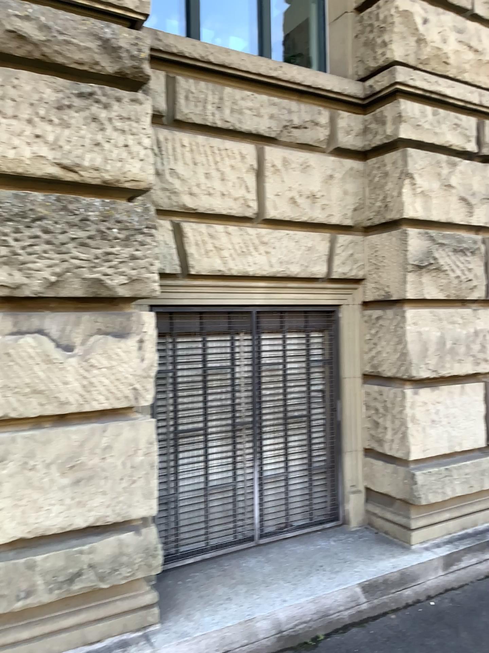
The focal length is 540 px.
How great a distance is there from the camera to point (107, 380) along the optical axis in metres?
2.43

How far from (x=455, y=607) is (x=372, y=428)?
1106 millimetres

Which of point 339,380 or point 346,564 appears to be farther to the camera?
point 339,380

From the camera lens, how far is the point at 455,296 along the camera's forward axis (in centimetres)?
358

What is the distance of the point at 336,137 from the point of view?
3.62 meters

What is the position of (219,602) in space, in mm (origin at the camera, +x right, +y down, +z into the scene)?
(-126, 1457, 2795)

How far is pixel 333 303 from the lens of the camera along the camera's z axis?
12.2 feet

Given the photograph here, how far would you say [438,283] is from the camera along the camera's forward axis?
3.56 meters

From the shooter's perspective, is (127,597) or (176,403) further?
(176,403)

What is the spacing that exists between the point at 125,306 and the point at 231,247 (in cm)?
95

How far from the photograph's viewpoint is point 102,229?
2379 mm

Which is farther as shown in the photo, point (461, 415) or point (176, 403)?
point (461, 415)

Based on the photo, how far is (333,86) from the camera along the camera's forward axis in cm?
356

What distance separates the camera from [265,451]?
365 cm

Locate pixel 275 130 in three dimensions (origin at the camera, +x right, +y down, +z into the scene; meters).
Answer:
(0.20, -1.19, 3.42)

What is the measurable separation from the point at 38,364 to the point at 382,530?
249cm

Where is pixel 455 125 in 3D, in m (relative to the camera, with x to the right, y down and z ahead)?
(1.49, -1.36, 3.79)

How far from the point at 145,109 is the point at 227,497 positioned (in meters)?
2.37

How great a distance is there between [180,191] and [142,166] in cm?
54

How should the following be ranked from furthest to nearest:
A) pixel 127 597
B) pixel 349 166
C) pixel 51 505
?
pixel 349 166
pixel 127 597
pixel 51 505

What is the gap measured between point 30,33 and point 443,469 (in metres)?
3.36

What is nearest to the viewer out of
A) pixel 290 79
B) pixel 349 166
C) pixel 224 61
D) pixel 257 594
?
pixel 257 594

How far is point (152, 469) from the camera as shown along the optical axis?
2537 mm
